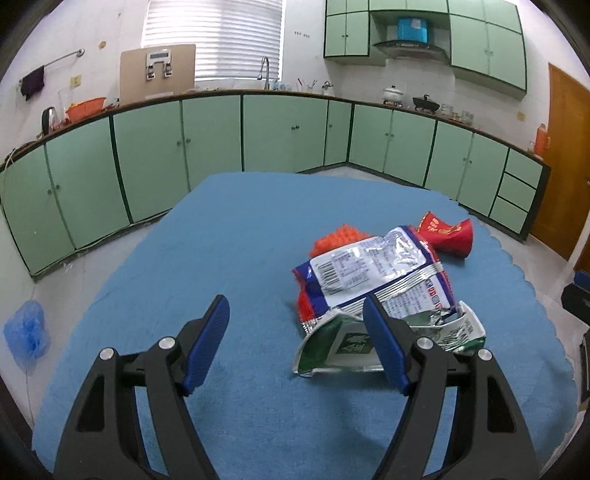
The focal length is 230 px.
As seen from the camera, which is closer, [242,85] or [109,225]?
[109,225]

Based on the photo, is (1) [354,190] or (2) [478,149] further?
(2) [478,149]

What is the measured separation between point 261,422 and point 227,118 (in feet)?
5.180

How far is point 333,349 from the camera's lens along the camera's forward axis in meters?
0.136

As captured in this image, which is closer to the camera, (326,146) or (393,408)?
(393,408)

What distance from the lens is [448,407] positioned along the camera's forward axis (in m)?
0.105

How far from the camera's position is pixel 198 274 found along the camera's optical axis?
21.9 centimetres

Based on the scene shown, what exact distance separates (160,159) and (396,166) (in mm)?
2072

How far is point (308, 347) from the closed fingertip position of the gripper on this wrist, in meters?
0.034

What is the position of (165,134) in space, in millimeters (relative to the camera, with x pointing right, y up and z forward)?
(-782, 639, 1060)

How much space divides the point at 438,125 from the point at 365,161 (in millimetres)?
921

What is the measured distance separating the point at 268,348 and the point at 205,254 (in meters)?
0.140

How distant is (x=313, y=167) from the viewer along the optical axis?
2.115m

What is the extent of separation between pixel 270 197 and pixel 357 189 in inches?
6.81

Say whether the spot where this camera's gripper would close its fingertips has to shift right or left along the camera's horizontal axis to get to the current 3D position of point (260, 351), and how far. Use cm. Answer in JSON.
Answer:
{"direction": "left", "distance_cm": 2.7}

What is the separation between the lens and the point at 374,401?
12.0cm

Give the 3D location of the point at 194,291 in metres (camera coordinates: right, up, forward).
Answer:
(-0.100, -0.047, 0.199)

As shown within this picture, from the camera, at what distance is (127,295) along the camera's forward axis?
183 mm

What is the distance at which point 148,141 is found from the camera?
100.9cm

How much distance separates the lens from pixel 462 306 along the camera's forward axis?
145 mm

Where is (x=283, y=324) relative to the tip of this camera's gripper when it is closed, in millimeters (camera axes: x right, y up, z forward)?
(-12, -31, 45)

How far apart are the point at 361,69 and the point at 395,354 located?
3.287 meters

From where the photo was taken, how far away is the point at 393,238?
0.186 metres

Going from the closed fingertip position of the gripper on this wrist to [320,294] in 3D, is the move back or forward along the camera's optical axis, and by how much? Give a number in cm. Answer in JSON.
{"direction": "forward", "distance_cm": 4.0}

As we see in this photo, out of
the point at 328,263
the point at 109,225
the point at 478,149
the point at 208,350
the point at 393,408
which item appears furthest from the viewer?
the point at 478,149

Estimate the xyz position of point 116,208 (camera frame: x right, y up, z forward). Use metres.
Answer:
(-1.079, 0.204, 1.025)

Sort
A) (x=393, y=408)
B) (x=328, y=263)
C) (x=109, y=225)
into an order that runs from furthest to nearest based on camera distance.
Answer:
1. (x=109, y=225)
2. (x=328, y=263)
3. (x=393, y=408)
